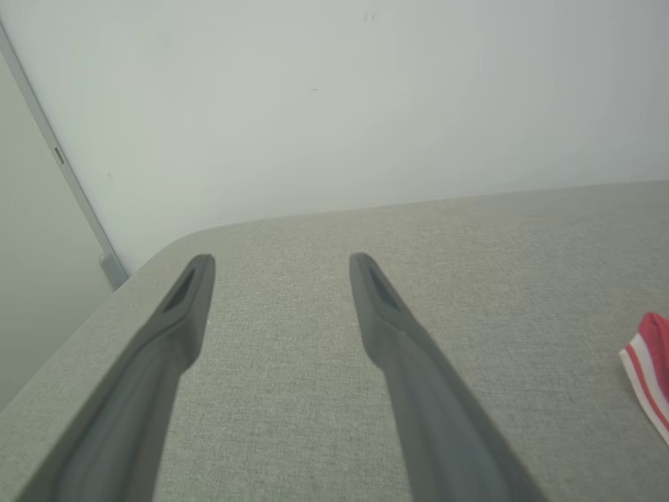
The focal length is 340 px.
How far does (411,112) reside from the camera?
0.61 metres

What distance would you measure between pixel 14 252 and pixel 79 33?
0.47 m

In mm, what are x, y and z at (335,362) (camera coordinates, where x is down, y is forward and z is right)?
(85, 262, 1)

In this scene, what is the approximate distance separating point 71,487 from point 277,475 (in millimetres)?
185

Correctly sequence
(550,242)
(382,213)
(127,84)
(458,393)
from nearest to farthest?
(458,393), (550,242), (382,213), (127,84)

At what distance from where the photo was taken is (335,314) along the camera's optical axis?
12.09 inches

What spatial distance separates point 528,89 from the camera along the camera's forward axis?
22.76 inches

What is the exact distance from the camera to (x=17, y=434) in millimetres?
254

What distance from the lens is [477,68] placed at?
569 millimetres

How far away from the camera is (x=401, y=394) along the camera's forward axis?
7.1 centimetres

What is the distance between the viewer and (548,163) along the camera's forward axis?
2.082 feet

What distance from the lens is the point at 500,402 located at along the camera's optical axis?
0.22 metres

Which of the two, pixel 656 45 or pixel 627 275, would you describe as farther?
pixel 656 45

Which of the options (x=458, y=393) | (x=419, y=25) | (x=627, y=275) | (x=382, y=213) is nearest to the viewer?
(x=458, y=393)

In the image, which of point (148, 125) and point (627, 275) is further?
point (148, 125)

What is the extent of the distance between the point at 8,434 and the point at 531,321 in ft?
1.45

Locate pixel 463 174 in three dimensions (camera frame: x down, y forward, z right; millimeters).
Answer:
(-144, 661, 242)

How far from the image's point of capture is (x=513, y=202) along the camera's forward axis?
17.49 inches

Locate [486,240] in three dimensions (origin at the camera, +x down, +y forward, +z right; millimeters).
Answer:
(-11, 369, 157)

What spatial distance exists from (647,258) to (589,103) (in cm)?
40.1

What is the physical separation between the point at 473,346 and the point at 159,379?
23.6cm

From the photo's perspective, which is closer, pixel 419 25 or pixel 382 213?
pixel 382 213

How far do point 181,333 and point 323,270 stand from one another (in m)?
0.29
